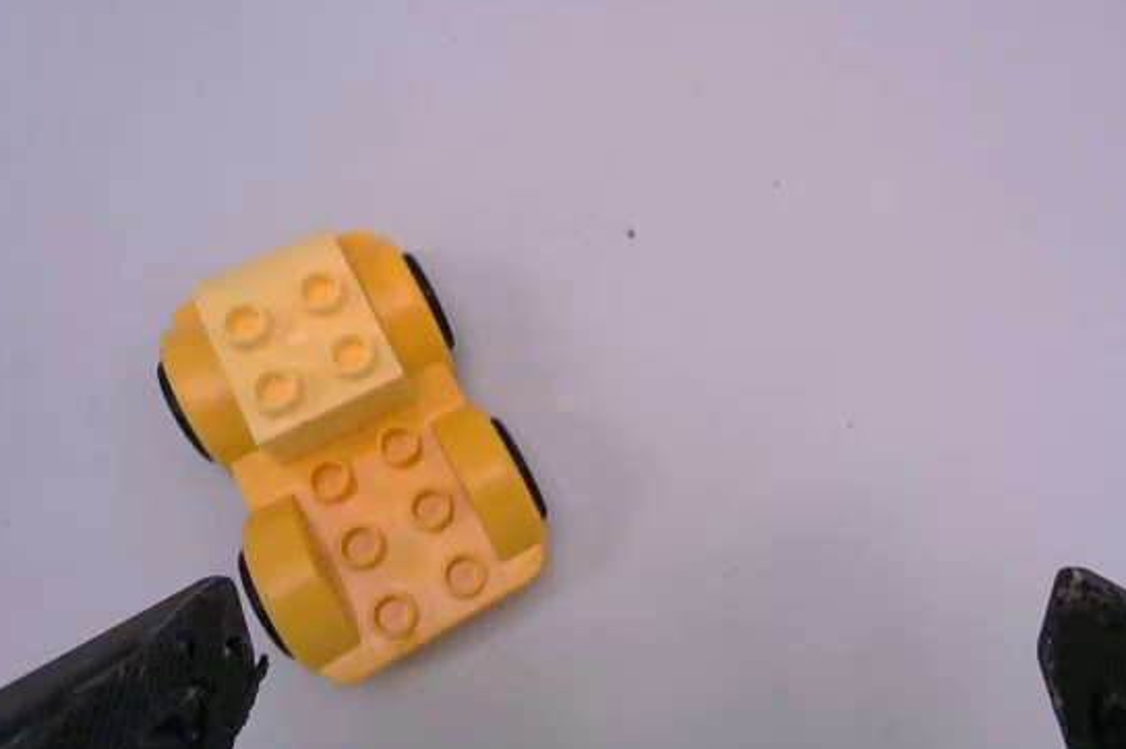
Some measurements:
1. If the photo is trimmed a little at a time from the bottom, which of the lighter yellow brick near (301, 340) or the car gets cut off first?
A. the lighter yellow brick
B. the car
B
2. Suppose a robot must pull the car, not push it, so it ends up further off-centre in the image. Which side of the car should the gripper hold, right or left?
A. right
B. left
B
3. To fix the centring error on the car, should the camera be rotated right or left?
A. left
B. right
A
